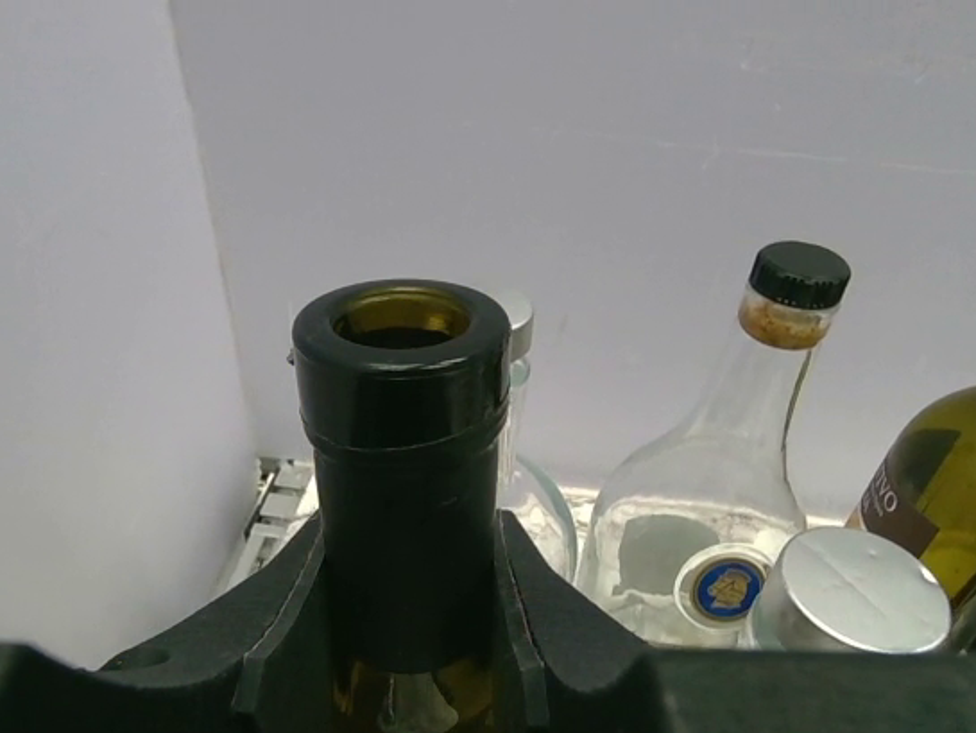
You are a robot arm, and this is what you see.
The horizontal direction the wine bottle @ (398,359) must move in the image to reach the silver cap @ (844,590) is right.
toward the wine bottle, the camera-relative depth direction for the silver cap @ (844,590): closer
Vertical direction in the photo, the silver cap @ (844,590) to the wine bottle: up.
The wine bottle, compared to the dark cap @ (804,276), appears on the left side in the image.
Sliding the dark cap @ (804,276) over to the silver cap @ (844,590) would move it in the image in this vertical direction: down.
